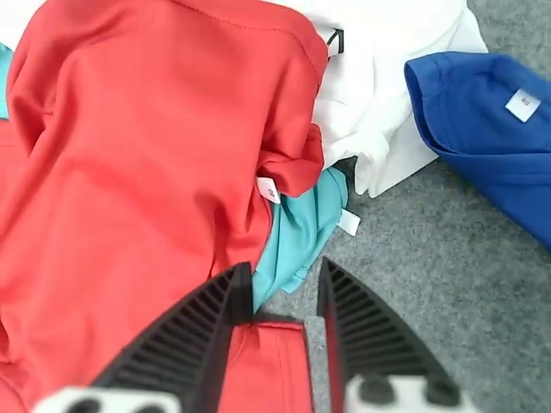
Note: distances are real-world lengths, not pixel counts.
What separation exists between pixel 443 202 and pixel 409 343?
16.9 centimetres

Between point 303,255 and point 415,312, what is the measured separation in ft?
0.267

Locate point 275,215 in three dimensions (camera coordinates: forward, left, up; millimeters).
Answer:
(220, 1, -4)

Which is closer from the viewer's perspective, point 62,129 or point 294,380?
point 62,129

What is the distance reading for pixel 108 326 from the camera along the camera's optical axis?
22.6 centimetres

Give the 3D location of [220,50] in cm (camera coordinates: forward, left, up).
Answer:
(17.6, 2.5, 7.2)

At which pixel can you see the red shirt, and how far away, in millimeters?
(130, 155), 177 millimeters

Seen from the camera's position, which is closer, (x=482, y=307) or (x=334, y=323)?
(x=334, y=323)

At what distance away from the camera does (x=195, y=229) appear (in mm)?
193

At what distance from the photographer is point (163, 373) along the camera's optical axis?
0.083 meters

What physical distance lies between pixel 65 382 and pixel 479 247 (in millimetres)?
263

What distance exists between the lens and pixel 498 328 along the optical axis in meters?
0.239

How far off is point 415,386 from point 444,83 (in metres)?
0.184

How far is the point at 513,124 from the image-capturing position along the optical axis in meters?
0.217

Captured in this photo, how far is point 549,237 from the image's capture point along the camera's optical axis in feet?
0.702

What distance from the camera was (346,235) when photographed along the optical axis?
244mm

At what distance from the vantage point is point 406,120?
0.759 feet

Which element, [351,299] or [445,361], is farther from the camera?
[445,361]
